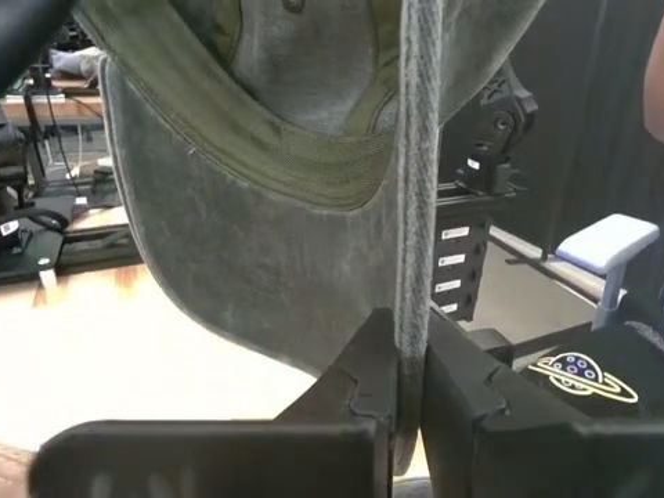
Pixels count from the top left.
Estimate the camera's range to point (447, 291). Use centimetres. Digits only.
66.3
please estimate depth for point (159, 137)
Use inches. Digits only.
6.2
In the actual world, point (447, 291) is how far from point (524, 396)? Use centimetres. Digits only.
62.0
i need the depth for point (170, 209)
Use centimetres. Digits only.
16.6
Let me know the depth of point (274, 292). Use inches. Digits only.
6.4
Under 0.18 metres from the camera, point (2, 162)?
no
